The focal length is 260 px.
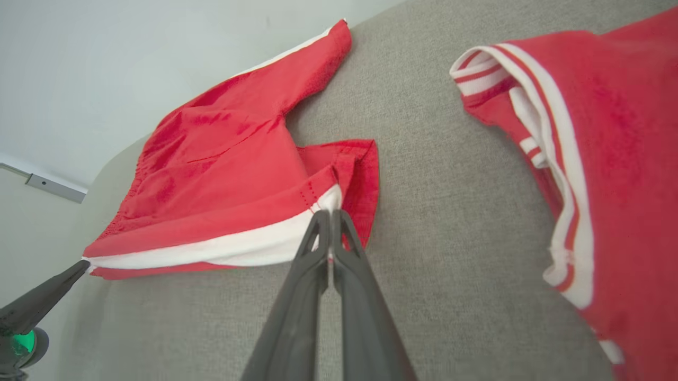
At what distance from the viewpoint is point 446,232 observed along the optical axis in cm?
14.4

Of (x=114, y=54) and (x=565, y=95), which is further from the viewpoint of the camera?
(x=114, y=54)

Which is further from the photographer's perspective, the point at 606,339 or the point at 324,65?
the point at 324,65

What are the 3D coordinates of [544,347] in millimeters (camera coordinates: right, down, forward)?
(90, 69, 110)

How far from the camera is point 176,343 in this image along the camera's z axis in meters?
0.207

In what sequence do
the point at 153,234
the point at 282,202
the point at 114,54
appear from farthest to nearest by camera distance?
the point at 114,54, the point at 153,234, the point at 282,202

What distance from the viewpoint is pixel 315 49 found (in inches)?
10.63

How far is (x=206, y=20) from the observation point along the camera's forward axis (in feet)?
1.476

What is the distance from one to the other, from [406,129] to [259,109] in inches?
6.15

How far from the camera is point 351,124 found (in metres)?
0.212

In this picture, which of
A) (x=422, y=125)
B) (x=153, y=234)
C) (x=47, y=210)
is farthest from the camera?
(x=47, y=210)

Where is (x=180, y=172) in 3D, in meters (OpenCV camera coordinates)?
(-0.171, -0.019, 0.279)

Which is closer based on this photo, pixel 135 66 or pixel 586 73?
pixel 586 73

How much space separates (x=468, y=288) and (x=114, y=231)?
13.50 inches

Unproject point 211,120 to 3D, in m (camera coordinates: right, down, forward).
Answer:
(-0.147, -0.080, 0.297)

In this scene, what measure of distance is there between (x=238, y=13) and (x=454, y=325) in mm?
539

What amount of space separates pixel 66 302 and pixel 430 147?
20.13 inches

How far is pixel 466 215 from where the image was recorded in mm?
143

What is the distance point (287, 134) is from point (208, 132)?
0.416ft

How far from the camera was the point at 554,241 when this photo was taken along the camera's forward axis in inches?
3.78

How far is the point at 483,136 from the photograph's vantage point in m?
0.157

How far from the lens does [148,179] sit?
287mm

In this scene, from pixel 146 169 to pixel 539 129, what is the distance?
37.8cm
